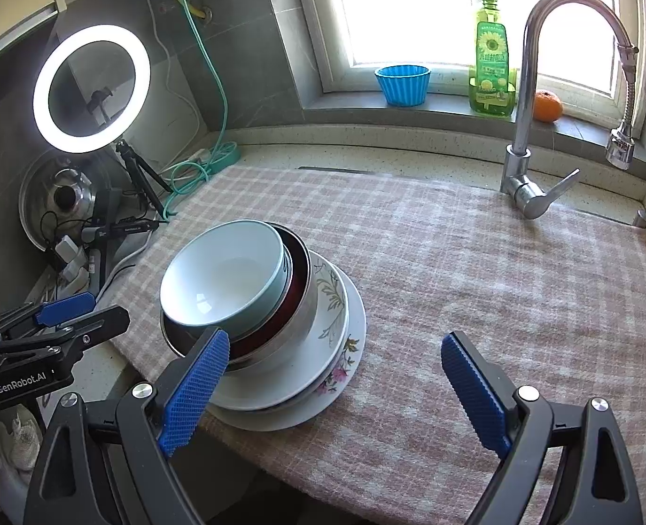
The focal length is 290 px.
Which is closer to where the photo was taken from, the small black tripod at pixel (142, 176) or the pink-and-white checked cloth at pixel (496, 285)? the pink-and-white checked cloth
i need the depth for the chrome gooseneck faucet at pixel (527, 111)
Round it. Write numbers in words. twenty-five centimetres
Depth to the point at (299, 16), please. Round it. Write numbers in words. forty-seven centimetres
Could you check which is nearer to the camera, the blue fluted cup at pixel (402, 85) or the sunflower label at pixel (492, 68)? the sunflower label
